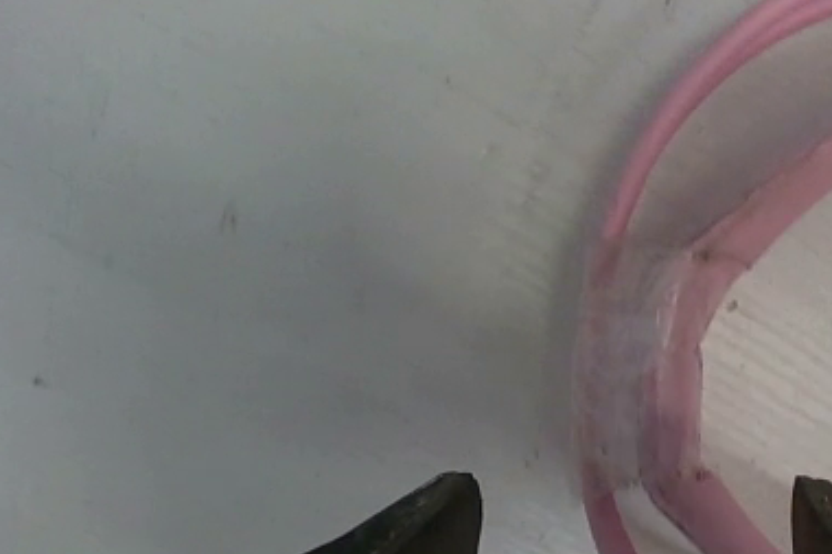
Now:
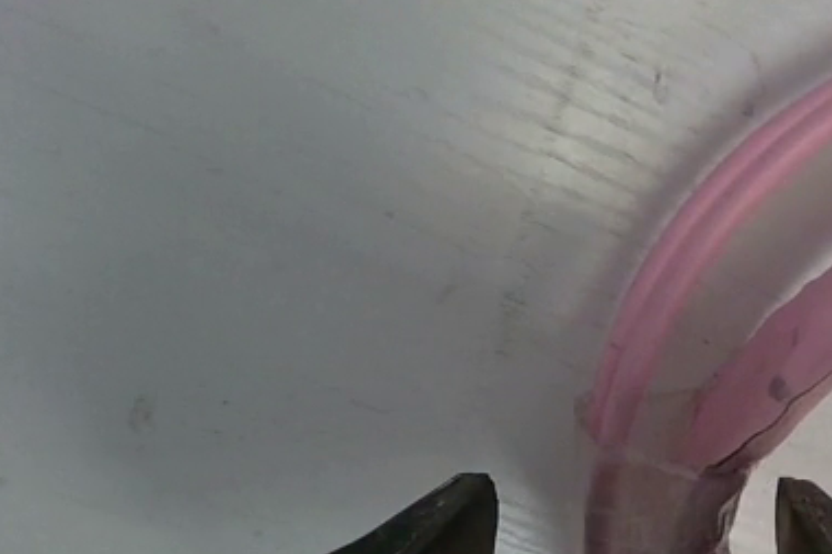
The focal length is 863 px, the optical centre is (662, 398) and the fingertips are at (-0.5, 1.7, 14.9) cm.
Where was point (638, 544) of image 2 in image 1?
[626, 316]
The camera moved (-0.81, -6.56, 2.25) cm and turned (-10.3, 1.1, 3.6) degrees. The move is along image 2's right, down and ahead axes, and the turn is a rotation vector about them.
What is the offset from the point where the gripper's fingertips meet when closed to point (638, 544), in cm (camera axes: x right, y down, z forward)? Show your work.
Same point in image 1: (626, 316)
Lens distortion: small
Corrected for the turn = (626, 316) rotated by (10.3, -1.1, -3.6) degrees = (598, 158)
Parallax in y = 158 - 544 = -386 px
Pixels from centre = 158 - 398 = -240 px
Depth = (focal length × move down - pixels from centre × move ahead) / parallax = (863 × (-6.56) - (-240) × 2.25) / (-386) = (-5661.28 - (-540)) / (-386) = -5121.28 / (-386) = 13.3 cm
Right of the camera = (x - centre x) × depth / focal length = (638 - 662) × 13.3 / 863 = -0.4 cm
Down from the camera = (y - centre y) × depth / focal length = (544 - 398) × 13.3 / 863 = 2.3 cm
From the fingertips = (right, down, depth) - fingertips = (-0.4, 2.3, 13.3) - (-0.5, 1.7, 14.9) = (0.1, 0.6, -1.6) cm
Would the fingertips close on that exact spot? yes
